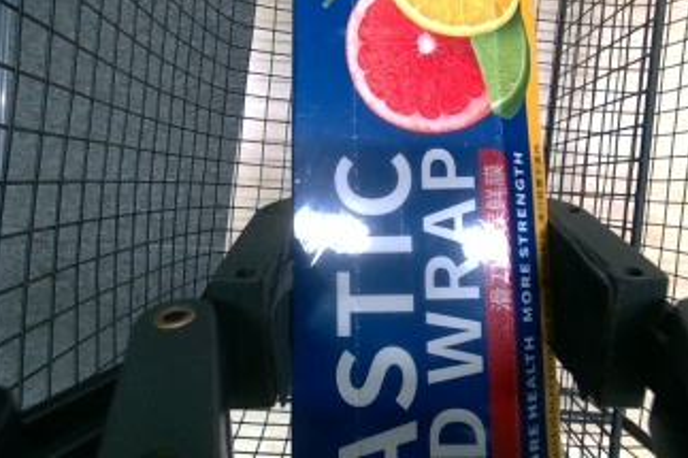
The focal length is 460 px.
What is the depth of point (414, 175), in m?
0.073
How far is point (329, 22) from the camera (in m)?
0.075
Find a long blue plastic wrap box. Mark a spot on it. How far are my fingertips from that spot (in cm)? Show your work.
Where the fingertips would meet: at (410, 233), depth ≈ 11.4 cm
Long blue plastic wrap box: at (414, 211), depth ≈ 7.2 cm
Ahead = object depth − fingertip depth = 7.2 − 11.4 = -4.2 cm
Right of the fingertips ≈ -0.3 cm
Down from the fingertips ≈ -0.6 cm
Total distance = √(ahead² + right² + down²) = √((-4.2)² + (-0.3)² + (-0.6)²) = 4.3 cm
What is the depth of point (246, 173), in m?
0.304
